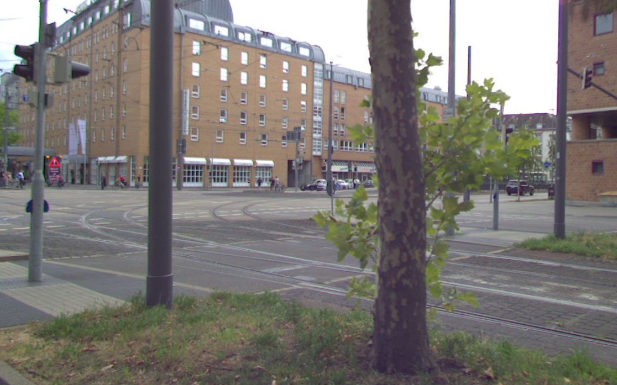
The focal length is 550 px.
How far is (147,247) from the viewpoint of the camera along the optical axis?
41.7 ft

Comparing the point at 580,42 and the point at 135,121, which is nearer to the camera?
the point at 580,42

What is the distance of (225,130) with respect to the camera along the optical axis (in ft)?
252

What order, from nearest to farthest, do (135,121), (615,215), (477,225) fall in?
1. (477,225)
2. (615,215)
3. (135,121)

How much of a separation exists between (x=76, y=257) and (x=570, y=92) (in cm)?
3573

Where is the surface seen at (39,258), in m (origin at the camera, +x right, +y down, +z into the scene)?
(-4.74, 1.13, 10.46)

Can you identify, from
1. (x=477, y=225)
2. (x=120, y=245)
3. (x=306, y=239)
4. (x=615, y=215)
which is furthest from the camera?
(x=615, y=215)

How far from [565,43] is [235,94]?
4947cm

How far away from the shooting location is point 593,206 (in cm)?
3593

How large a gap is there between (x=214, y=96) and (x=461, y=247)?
66.4 metres

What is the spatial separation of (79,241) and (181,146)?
2186 inches

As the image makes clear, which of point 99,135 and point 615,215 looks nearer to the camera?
point 615,215

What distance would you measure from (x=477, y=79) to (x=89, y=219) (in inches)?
767

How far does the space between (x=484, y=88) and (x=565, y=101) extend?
1511 inches

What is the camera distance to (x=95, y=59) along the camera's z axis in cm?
8152

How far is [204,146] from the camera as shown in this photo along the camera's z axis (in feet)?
245

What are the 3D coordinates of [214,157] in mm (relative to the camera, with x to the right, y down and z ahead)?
(-12444, -4731, 75899)

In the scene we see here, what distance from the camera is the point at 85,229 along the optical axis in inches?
663

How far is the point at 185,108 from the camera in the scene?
7152 centimetres

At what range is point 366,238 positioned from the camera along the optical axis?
1480 centimetres

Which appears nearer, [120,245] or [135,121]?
[120,245]

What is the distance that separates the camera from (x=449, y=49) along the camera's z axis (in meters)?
14.6

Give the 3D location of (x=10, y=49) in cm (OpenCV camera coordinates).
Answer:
(-421, -199, 825)
